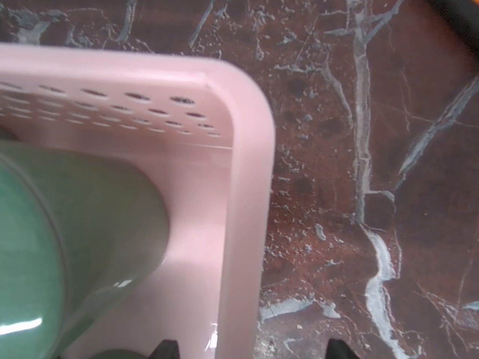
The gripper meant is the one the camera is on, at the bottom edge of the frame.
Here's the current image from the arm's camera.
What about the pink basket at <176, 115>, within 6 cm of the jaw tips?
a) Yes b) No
b)
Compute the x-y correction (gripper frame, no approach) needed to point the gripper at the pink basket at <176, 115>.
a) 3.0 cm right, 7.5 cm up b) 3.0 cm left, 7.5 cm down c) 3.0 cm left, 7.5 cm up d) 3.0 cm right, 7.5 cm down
c)
